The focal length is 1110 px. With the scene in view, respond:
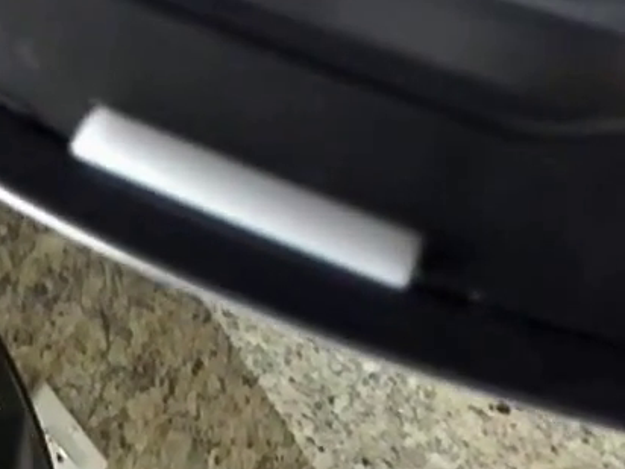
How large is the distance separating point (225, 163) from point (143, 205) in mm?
11

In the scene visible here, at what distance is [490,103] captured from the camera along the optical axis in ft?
0.43

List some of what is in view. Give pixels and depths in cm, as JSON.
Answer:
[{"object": "lid", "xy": [499, 232], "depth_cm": 12.9}]

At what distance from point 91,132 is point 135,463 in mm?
542

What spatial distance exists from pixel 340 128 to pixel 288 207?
0.035 ft

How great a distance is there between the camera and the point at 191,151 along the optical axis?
0.429 feet

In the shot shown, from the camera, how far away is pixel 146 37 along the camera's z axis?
12.9cm

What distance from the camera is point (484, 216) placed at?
12.9cm

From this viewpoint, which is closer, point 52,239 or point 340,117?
point 340,117

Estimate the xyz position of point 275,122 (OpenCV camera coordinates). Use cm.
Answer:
(-0.5, -1.3, 12.9)

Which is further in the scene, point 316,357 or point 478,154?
point 316,357

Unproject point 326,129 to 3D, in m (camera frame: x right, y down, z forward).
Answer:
(0.001, -0.012, 0.128)

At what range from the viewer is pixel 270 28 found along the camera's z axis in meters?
0.13

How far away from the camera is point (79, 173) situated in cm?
13.3

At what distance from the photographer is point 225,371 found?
74.2cm

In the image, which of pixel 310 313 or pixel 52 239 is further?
pixel 52 239

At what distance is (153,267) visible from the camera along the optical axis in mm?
132
